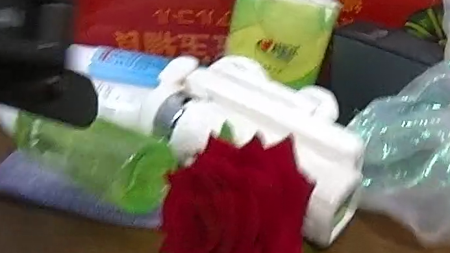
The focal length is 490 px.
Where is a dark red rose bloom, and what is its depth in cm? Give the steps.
Pixel: (234, 210)
Endpoints: (162, 214), (301, 227)
Span in the image = √((301 − 162)² + (227 − 214)²) = 140 px
Real span ≈ 4.5 cm
Depth = focal length × real span ÷ span in the image = 490 × 4.5 ÷ 140 = 15.8 cm
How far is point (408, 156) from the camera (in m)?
0.176
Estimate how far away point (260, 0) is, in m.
0.219
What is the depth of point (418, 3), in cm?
24.1
